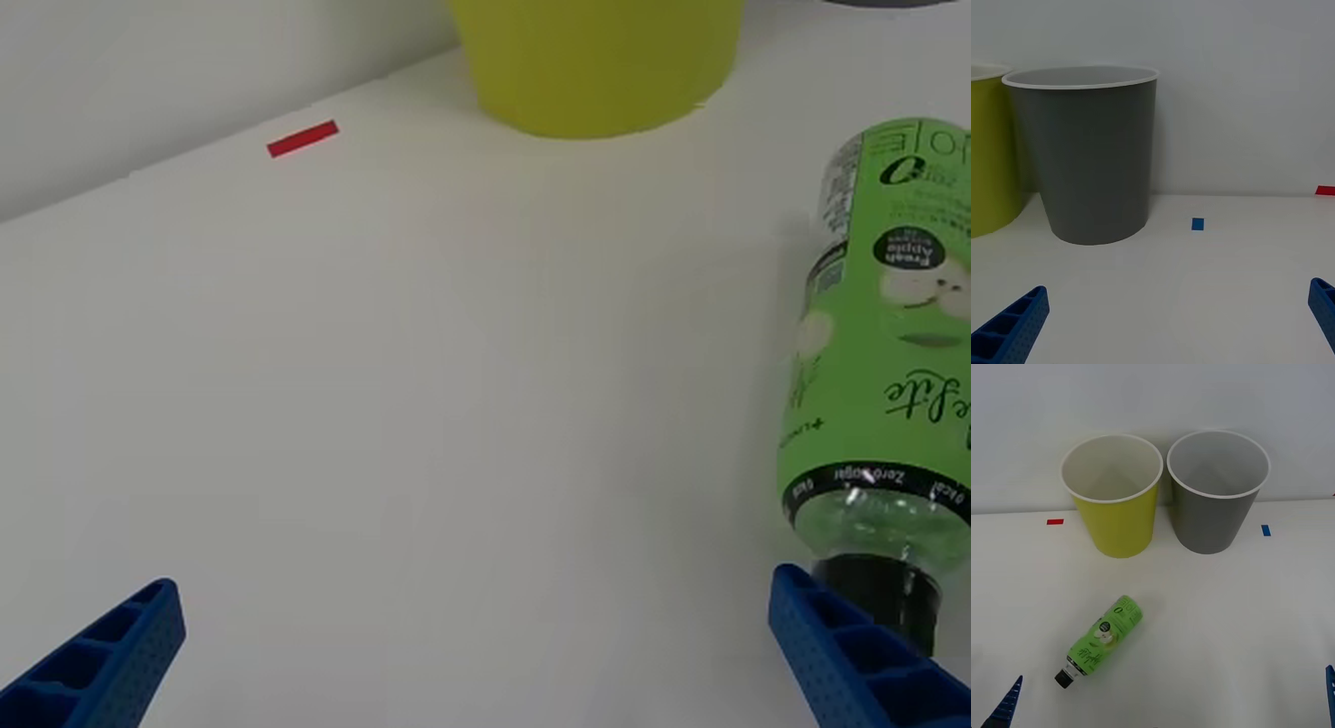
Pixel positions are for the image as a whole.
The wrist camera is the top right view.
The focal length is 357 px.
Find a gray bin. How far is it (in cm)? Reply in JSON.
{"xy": [1087, 154], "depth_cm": 45.1}
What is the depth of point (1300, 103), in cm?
55.8
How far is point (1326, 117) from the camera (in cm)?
56.1
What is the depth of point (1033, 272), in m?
0.47
